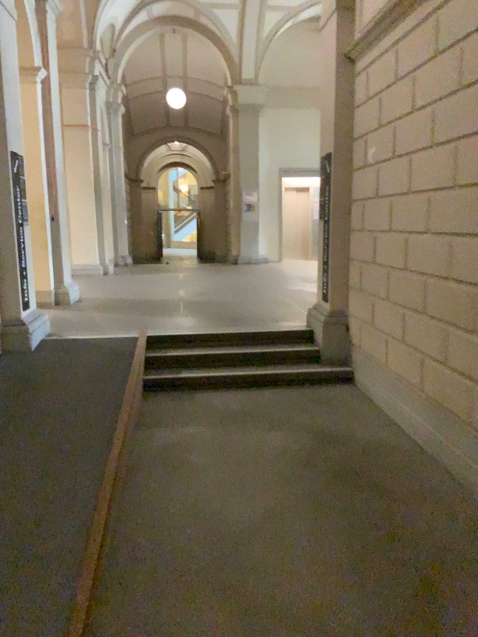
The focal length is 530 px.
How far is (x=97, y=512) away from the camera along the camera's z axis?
2693mm

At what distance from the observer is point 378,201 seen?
14.5 feet

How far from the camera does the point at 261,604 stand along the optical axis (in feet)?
7.30

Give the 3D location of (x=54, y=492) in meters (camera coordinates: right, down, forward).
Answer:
(-0.98, 0.97, 2.83)

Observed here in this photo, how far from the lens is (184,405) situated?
182 inches

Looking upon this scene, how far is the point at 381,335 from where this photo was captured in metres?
4.48

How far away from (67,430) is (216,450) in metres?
1.01

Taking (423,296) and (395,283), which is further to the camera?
(395,283)

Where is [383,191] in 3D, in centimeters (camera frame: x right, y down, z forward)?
(117, -97, 430)

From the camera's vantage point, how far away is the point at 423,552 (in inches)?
101

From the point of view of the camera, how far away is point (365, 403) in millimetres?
4727

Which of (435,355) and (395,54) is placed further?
(395,54)

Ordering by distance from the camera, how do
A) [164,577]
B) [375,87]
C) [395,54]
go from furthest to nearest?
[375,87], [395,54], [164,577]

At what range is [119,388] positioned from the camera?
4215 mm

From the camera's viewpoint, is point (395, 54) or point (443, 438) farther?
point (395, 54)

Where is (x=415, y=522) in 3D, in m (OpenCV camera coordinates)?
(0.94, 1.11, 2.81)

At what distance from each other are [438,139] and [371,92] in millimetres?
1414

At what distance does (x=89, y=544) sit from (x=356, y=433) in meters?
2.22

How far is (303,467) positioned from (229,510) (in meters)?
0.69

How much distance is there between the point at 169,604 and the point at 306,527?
0.84 metres

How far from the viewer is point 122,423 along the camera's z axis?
3.66 metres

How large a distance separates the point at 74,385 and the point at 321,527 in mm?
2345

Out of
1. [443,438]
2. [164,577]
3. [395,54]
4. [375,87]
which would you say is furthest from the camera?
[375,87]
